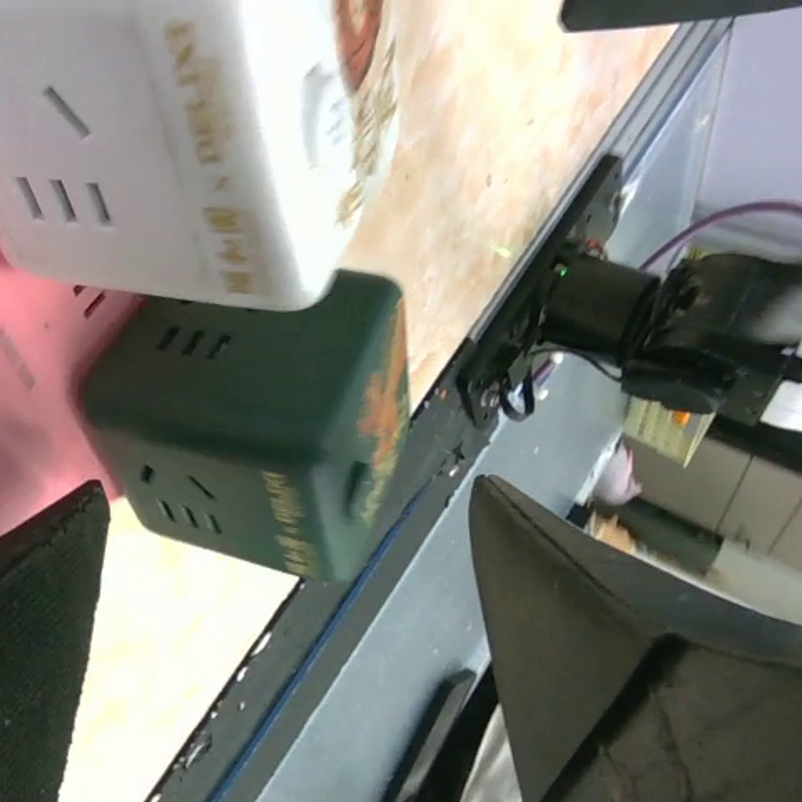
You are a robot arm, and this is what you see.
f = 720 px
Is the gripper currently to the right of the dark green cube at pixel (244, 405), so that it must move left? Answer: Yes
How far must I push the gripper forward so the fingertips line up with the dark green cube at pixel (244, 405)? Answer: 0.5in
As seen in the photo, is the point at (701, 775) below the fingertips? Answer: Yes
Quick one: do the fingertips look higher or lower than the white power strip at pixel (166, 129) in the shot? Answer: Lower
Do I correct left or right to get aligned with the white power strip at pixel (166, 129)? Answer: Left
